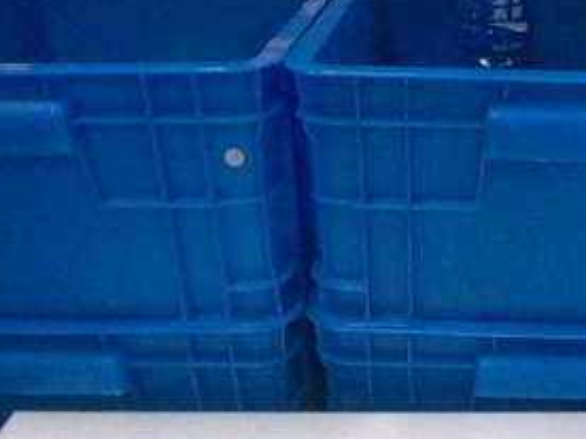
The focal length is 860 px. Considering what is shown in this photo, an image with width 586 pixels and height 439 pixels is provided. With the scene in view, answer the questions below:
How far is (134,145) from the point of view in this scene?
0.49 metres

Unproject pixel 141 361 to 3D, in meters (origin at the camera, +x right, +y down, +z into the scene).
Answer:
(-0.093, 0.090, 0.556)

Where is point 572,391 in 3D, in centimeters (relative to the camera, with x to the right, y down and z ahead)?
(17.0, 10.5, 50.1)

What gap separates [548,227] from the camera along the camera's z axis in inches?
18.77

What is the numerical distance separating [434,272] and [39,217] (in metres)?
0.23

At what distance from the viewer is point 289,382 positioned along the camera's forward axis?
1.826ft

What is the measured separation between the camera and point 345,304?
0.53 metres

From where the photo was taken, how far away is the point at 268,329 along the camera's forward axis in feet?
1.74

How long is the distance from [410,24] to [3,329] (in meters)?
0.48

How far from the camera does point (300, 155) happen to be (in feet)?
1.74

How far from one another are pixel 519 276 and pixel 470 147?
0.286 ft

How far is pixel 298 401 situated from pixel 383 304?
99 mm

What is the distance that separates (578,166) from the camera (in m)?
0.46

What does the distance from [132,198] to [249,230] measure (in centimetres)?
6.6

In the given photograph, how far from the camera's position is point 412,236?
0.50 m

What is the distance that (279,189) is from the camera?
51.3 cm

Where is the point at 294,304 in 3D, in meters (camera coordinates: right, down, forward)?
(0.001, 0.053, 0.538)

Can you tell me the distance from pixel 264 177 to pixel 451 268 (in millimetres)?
119
